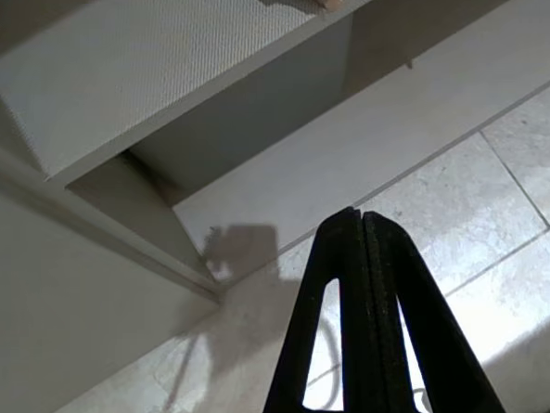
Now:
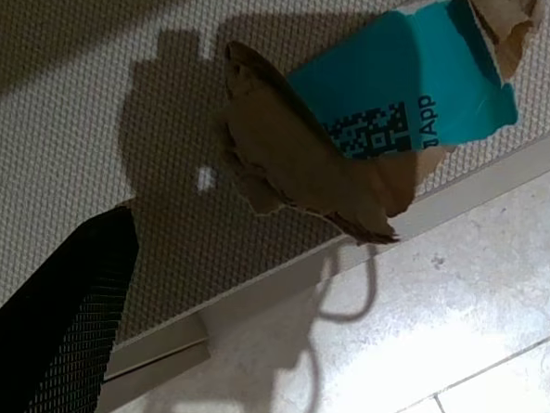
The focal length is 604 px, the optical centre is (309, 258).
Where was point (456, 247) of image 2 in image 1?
[410, 202]
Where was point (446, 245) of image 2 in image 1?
[402, 201]
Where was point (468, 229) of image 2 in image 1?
[418, 187]
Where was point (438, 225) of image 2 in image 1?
[392, 184]
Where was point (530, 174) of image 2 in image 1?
[459, 138]
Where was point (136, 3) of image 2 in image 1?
out of view
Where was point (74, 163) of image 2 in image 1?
[163, 14]
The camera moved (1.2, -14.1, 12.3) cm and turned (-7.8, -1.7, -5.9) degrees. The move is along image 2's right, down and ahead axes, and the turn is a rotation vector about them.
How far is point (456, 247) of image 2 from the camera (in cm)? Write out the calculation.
In image 1: (410, 202)
Lens distortion: small
Corrected for the turn = (410, 202) rotated by (7.8, 1.7, 5.9) degrees = (441, 129)
Shift in y = 129 − 247 = -118 px
Pixels from centre = 129 − 258 = -129 px
Depth = (focal length × move down − pixels from centre × move ahead) ÷ shift = (604 × (-14.1) − (-129) × 12.3) ÷ (-118) = (-8516.4 − (-1586.7)) ÷ (-118) = -6929.7 ÷ (-118) = 58.7 cm
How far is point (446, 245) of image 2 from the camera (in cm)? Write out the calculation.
In image 1: (402, 201)
Lens distortion: small
Corrected for the turn = (402, 201) rotated by (7.8, 1.7, 5.9) degrees = (432, 127)
Shift in y = 127 − 245 = -118 px
Pixels from centre = 127 − 258 = -131 px
Depth = (focal length × move down − pixels from centre × move ahead) ÷ shift = (604 × (-14.1) − (-131) × 12.3) ÷ (-118) = (-8516.4 − (-1611.3)) ÷ (-118) = -6905.1 ÷ (-118) = 58.5 cm
